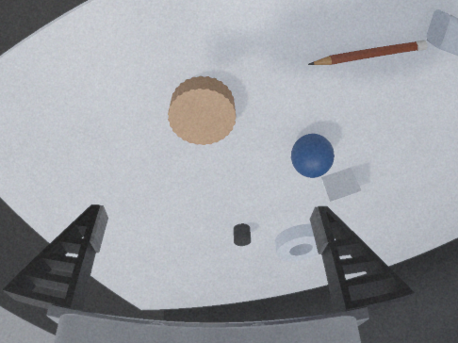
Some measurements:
* **the roll of tape at [295, 238] left or right of hand:** Right
* **the ball at [312, 155] left-right relation to gripper:** Right
* **gripper nearer the cap at [202, 110] vs the cube at [342, 192]:** The cap
* **range to the pencil at [371, 53] from gripper tips:** 176 millimetres
* **jaw tip to the spot at pixel [325, 66] distance:** 154 millimetres
